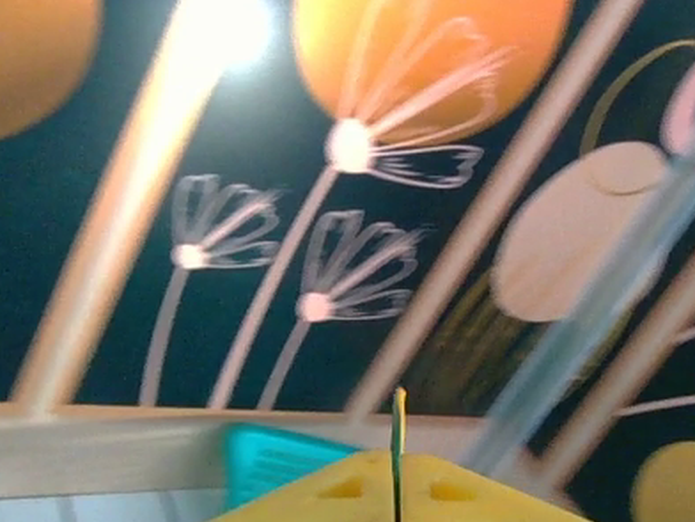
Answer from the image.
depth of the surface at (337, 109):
558 mm
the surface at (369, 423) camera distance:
836 mm
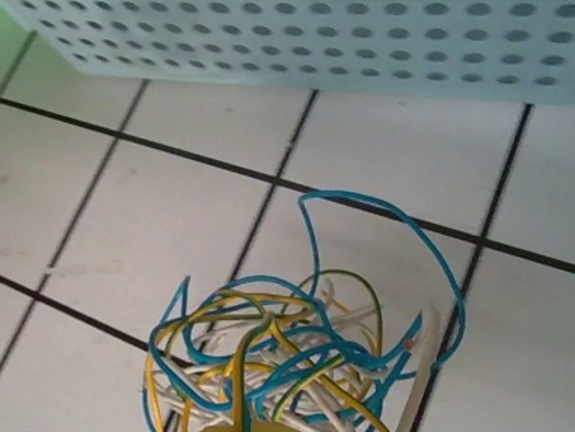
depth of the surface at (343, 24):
250 mm
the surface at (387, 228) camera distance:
278 mm
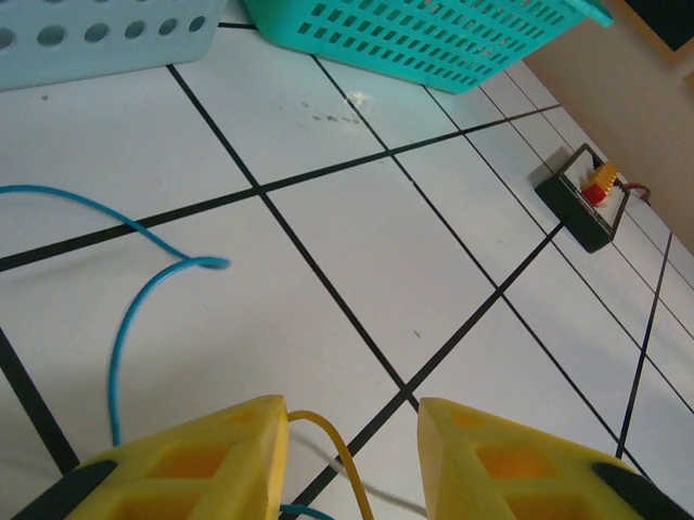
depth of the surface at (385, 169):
237 mm
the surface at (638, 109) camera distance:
537 mm
